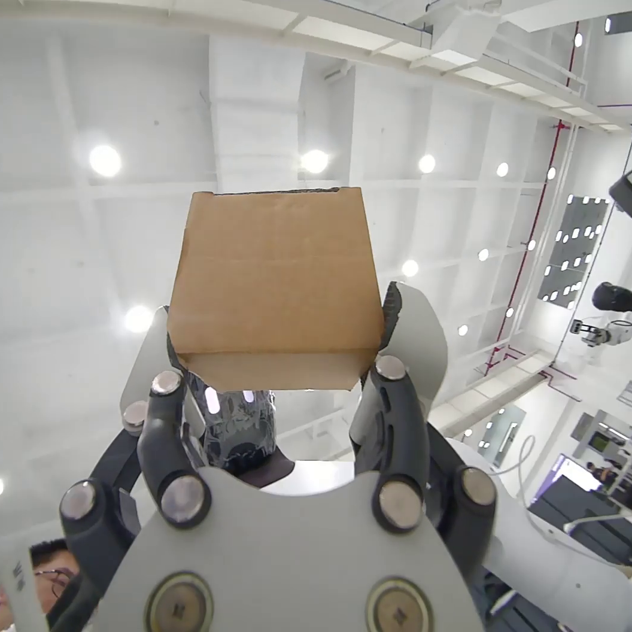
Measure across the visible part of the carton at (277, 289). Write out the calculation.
Actual size: about 7.7 cm
Edges: (172, 291), (378, 288)
Size in pixels = sqrt((378 - 172)^2 + (291 - 288)^2) = 206 px
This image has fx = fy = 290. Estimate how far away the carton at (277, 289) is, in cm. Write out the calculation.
Distance = focal length * actual size / size in pixels = 290 * 7.7 / 206 = 10.8 cm
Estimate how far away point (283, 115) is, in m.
3.748
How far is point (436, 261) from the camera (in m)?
4.837
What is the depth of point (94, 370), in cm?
369.5
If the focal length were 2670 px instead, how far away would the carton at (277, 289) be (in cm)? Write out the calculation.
Distance = focal length * actual size / size in pixels = 2670 * 7.7 / 206 = 99.8 cm
